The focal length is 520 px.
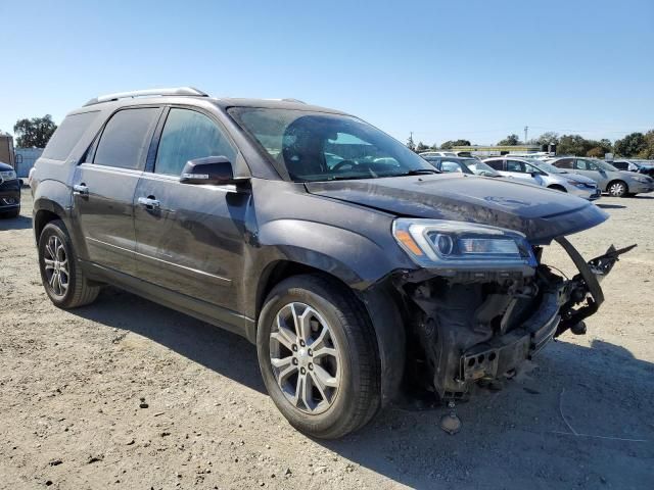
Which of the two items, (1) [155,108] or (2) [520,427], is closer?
(2) [520,427]

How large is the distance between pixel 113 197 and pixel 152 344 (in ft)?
3.91

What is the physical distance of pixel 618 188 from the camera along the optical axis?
67.2ft

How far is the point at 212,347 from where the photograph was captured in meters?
4.11

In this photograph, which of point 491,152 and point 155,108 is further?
point 491,152

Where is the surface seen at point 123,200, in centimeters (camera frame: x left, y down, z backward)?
(152, -33, -389)

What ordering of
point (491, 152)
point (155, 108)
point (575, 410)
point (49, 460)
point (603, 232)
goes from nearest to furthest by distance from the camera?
point (49, 460)
point (575, 410)
point (155, 108)
point (603, 232)
point (491, 152)

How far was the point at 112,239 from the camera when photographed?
4062 mm

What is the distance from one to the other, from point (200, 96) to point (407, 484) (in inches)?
112

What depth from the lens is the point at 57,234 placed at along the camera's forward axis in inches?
187

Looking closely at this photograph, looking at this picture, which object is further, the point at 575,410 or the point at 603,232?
the point at 603,232

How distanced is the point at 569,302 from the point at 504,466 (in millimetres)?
1213

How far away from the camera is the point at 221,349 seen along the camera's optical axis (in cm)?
407

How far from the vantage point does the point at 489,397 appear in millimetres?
3346

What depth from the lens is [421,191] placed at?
2.83m

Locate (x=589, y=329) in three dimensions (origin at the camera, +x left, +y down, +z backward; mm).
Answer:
(-2286, 735, -4566)

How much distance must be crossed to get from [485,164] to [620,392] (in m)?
13.9

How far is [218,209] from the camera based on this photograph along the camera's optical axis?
319cm

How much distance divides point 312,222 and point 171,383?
1615mm

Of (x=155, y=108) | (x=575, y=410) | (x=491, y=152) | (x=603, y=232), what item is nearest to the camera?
(x=575, y=410)

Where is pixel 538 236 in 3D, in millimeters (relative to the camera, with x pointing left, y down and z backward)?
(-1021, -42, -2533)

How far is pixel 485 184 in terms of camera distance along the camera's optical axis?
321cm

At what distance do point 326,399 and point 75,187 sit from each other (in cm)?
302
